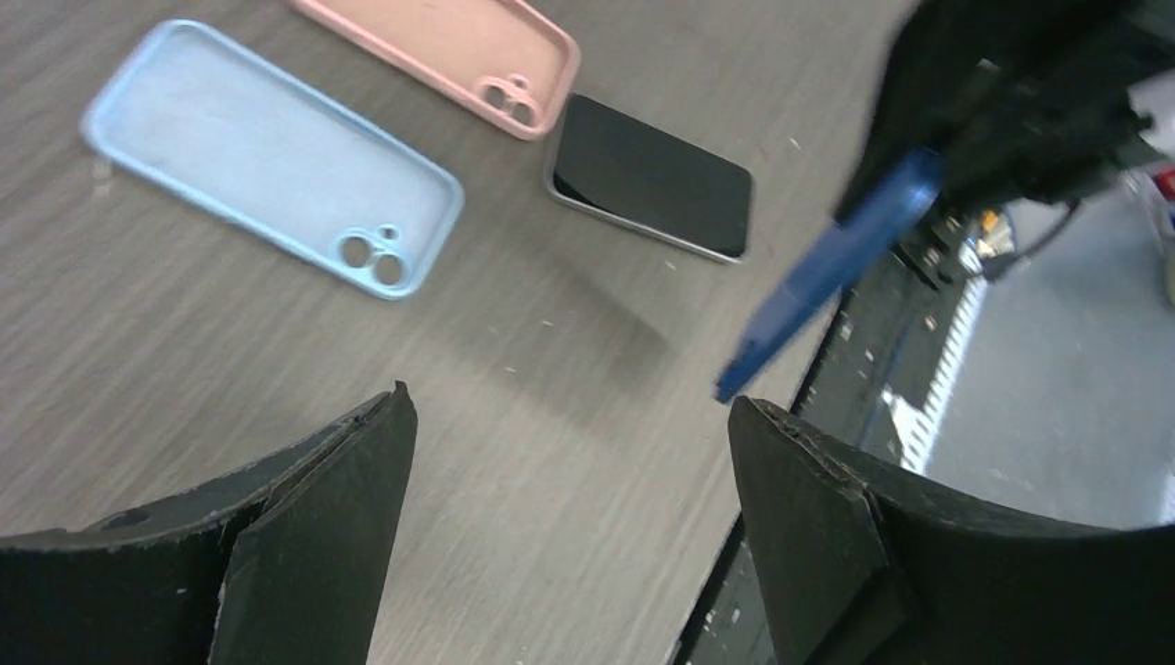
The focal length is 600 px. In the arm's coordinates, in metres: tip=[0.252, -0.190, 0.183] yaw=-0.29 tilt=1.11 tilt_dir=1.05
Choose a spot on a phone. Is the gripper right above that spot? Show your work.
Phone: pixel (625, 173)
Where the gripper would land: (435, 429)
Error right in the picture ≈ 0.108 m
Error up in the picture ≈ 0.156 m
Picture right, in the arm's axes = (cos(yaw), sin(yaw)) = (cos(-0.29), sin(-0.29)) = (0.958, -0.286)
Picture up, in the arm's axes = (-sin(yaw), cos(yaw)) = (0.286, 0.958)
Move = error right * picture right + error up * picture up = 0.108 * (0.958, -0.286) + 0.156 * (0.286, 0.958) = (0.148, 0.119) m
Target = tip + move = (0.252, -0.190) + (0.148, 0.119) = (0.400, -0.071) m
Length of the move = sqrt(0.148^2 + 0.119^2) = 0.190 m
Lined up (within 0.02 m)? 0.190 >= 0.02, so no
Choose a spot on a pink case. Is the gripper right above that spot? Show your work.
Pink case: pixel (482, 49)
Where the gripper would land: (435, 429)
Error right in the picture ≈ 0.016 m
Error up in the picture ≈ 0.217 m
Picture right, in the arm's axes = (cos(yaw), sin(yaw)) = (cos(-0.29), sin(-0.29)) = (0.958, -0.286)
Picture up, in the arm's axes = (-sin(yaw), cos(yaw)) = (0.286, 0.958)
Move = error right * picture right + error up * picture up = 0.016 * (0.958, -0.286) + 0.217 * (0.286, 0.958) = (0.077, 0.203) m
Target = tip + move = (0.252, -0.190) + (0.077, 0.203) = (0.329, 0.013) m
Length of the move = sqrt(0.077^2 + 0.203^2) = 0.217 m
Lined up (within 0.02 m)? 0.217 >= 0.02, so no
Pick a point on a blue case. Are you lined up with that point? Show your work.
Blue case: pixel (205, 121)
Where the gripper would land: (435, 429)
Error right in the picture ≈ -0.114 m
Error up in the picture ≈ 0.139 m
Picture right, in the arm's axes = (cos(yaw), sin(yaw)) = (cos(-0.29), sin(-0.29)) = (0.958, -0.286)
Picture up, in the arm's axes = (-sin(yaw), cos(yaw)) = (0.286, 0.958)
Move = error right * picture right + error up * picture up = -0.114 * (0.958, -0.286) + 0.139 * (0.286, 0.958) = (-0.069, 0.166) m
Target = tip + move = (0.252, -0.190) + (-0.069, 0.166) = (0.183, -0.024) m
Length of the move = sqrt((-0.069)^2 + 0.166^2) = 0.180 m
Lined up (within 0.02 m)? 0.180 >= 0.02, so no
